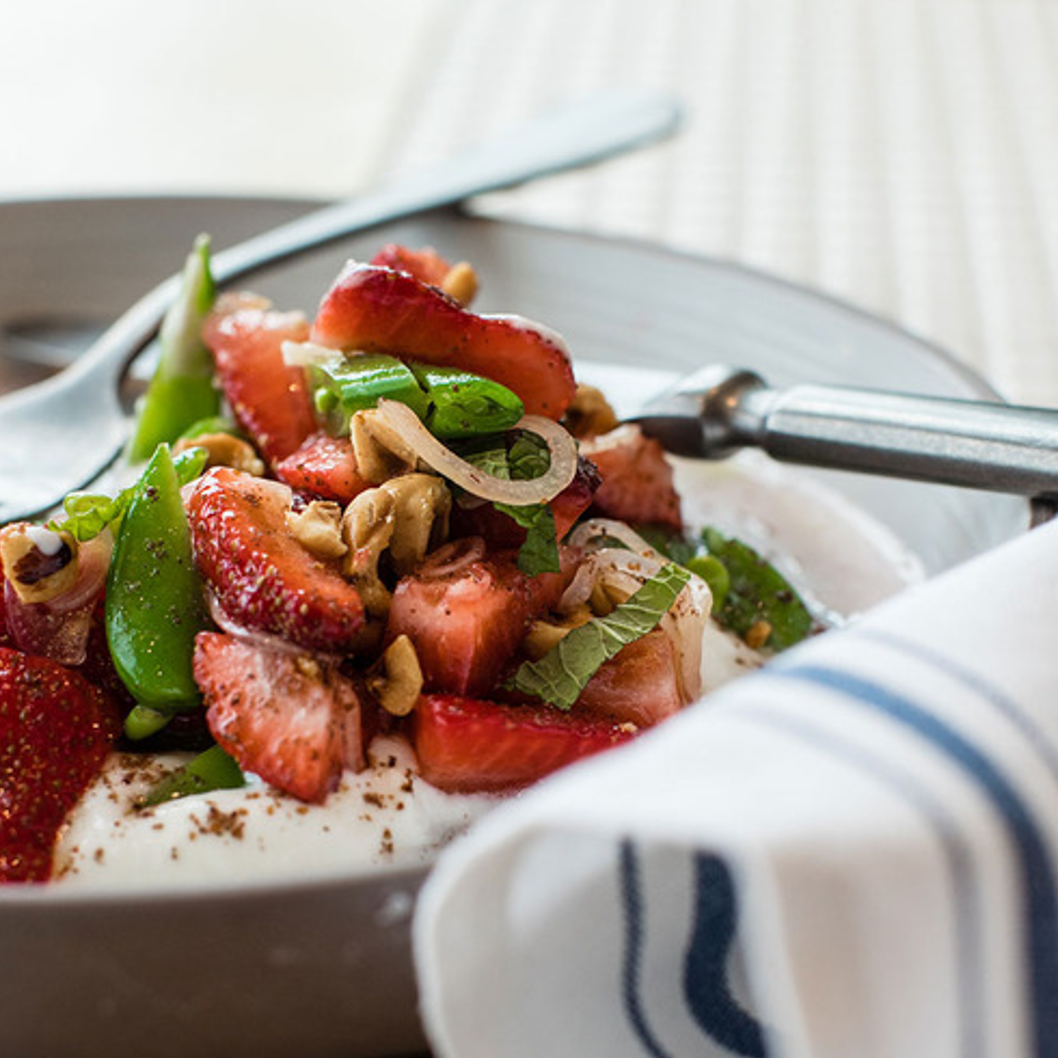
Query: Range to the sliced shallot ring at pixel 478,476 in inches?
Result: 12.8in
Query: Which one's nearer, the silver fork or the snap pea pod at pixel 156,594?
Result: the snap pea pod
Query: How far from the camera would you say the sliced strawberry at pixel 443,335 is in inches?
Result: 13.3in
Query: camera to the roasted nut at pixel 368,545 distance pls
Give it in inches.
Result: 12.6in
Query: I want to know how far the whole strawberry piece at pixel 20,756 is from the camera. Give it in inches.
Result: 12.2in
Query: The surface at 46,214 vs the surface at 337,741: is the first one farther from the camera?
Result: yes
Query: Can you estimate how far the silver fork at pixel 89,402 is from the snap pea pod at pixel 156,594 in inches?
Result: 4.6in
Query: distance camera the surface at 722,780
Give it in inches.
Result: 9.6in
